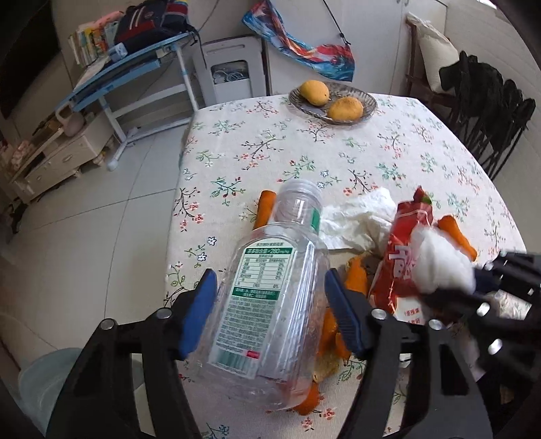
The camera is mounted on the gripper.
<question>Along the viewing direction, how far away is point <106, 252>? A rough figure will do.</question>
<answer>69 centimeters</answer>
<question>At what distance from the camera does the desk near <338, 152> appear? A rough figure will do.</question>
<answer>25 centimeters</answer>
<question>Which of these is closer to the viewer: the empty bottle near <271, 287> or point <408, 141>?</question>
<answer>the empty bottle near <271, 287></answer>
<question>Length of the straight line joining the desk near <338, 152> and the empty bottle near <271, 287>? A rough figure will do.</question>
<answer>21 centimeters</answer>
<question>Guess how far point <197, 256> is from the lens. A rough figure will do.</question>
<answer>18 centimeters</answer>
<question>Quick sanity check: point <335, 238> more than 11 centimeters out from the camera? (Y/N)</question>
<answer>Y</answer>
